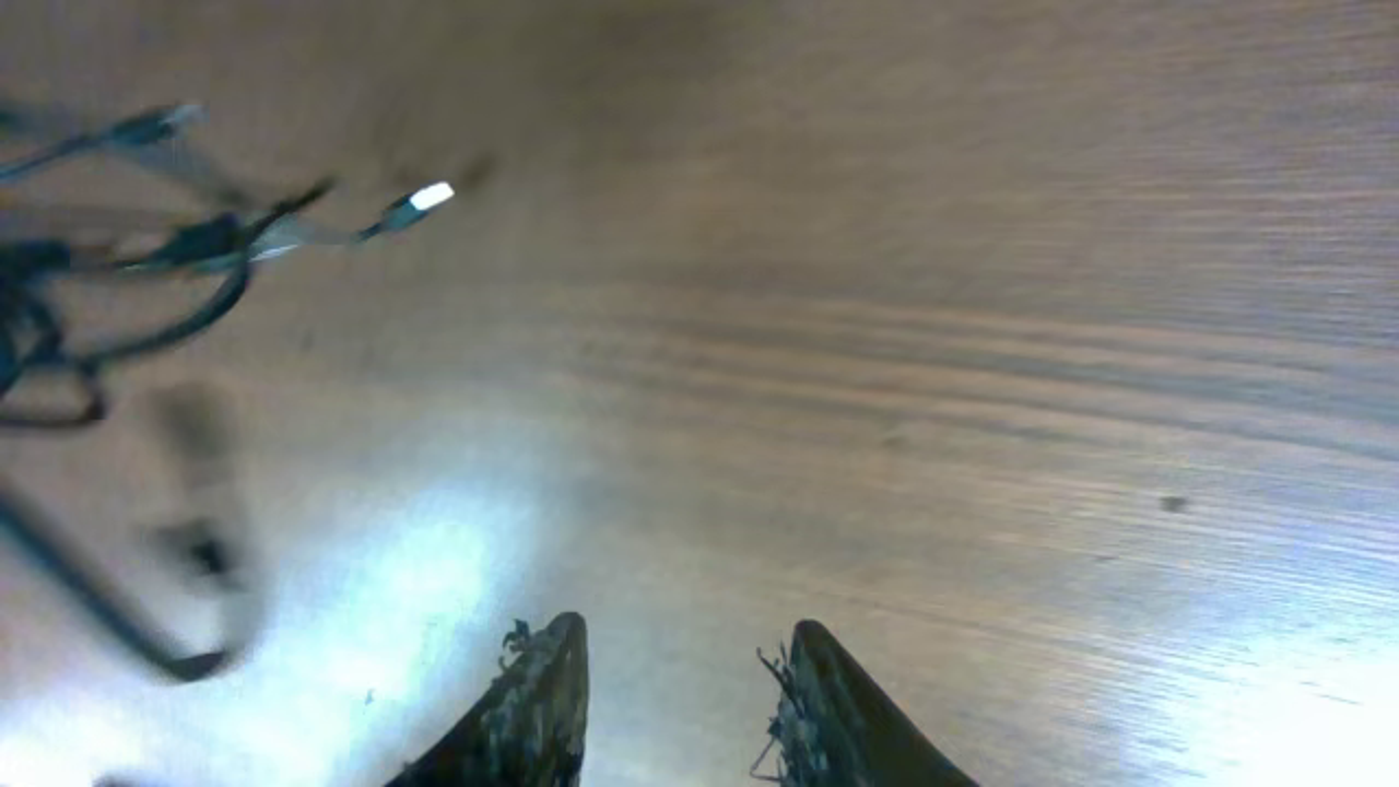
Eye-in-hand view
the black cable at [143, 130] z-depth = 376 mm.
